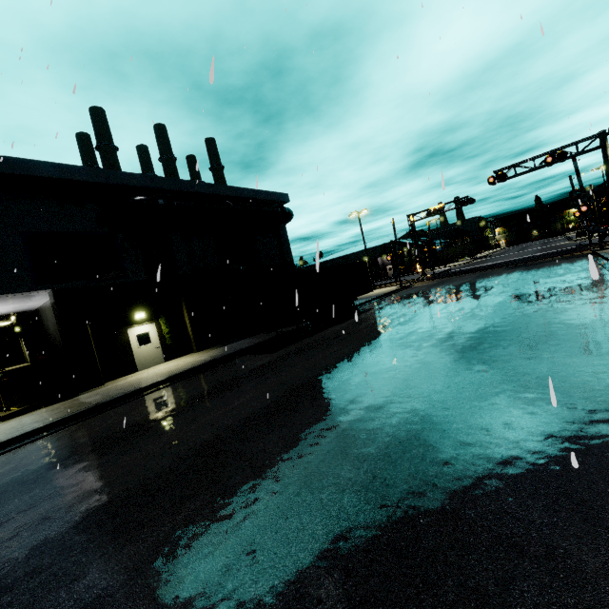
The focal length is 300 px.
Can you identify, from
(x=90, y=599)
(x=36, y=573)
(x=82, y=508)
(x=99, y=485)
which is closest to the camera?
(x=90, y=599)

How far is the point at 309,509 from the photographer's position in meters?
3.82

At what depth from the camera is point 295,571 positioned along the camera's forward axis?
303cm

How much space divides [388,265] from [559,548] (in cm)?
7322

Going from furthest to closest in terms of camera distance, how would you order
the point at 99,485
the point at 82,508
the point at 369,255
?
the point at 369,255 → the point at 99,485 → the point at 82,508

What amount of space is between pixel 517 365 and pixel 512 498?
419 cm

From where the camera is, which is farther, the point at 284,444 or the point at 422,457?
the point at 284,444

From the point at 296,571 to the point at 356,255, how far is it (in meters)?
74.9

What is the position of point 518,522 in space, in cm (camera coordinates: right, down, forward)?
(210, 215, 299)

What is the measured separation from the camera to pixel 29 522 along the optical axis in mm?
4969

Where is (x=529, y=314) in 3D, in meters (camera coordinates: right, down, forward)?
(7.88, 0.35, 10.66)

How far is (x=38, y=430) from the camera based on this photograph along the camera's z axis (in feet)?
31.8

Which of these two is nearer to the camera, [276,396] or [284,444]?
[284,444]

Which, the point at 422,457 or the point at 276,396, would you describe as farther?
the point at 276,396

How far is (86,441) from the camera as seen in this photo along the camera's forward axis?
8.26m

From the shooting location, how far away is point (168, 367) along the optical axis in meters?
15.6

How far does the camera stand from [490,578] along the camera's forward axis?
2.56 m

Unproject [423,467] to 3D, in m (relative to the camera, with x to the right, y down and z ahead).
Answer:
(1.61, 2.20, 4.10)

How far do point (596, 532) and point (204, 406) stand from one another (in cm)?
829

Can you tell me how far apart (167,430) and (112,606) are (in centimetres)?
475

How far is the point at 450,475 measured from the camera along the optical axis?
3.84 meters

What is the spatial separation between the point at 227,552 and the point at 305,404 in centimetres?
389

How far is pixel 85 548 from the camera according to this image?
405 centimetres
